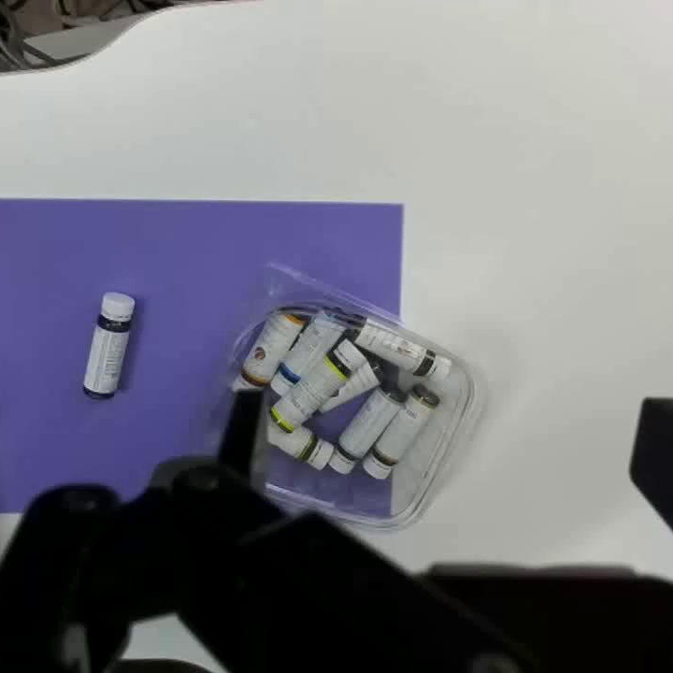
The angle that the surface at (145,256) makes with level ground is 1 degree.
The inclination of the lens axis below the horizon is 70 degrees.
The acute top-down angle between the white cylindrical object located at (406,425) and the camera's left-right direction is 59 degrees.
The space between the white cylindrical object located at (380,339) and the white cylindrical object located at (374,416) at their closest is 19 mm.
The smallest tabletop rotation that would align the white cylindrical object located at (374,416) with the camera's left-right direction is 55 degrees.
